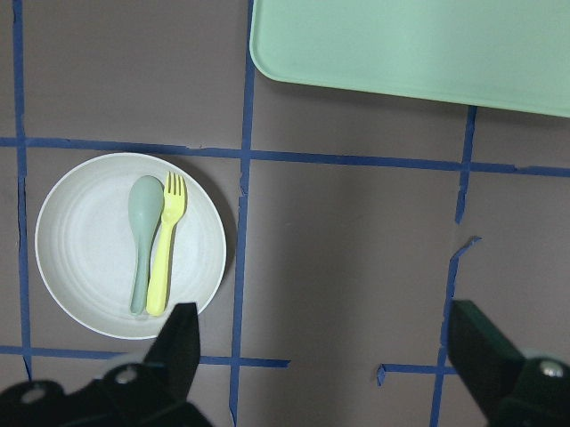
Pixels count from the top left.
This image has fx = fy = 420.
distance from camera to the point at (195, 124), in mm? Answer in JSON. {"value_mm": 441}
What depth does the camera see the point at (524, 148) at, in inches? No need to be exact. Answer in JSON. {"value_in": 18}
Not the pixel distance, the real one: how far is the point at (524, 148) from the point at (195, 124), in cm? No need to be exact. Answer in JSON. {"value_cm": 35}
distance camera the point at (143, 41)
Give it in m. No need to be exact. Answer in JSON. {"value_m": 0.43}
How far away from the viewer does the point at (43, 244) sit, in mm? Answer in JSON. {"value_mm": 436}
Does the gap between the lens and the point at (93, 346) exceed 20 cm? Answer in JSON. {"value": true}
